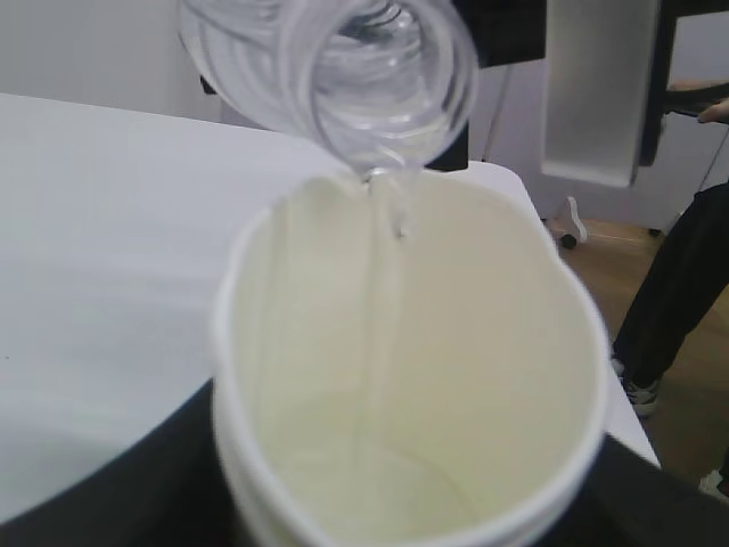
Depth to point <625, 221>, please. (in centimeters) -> 176.3 cm.
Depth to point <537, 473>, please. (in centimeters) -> 8.7 cm.
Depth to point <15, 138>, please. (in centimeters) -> 40.3 cm.
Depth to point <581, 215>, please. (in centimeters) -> 173.4 cm.
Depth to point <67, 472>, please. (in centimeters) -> 19.4 cm.
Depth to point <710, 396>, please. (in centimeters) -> 124.7 cm.
